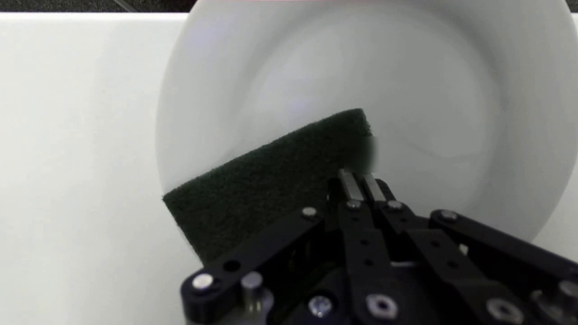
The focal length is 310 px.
sensor-to-towel located at (266,180) distance ... 17.0 cm
the plate located at (433,98) distance from lens ... 18.8 cm
measured distance the towel located at (266,180) to the surface at (537,51) ... 16.2 cm
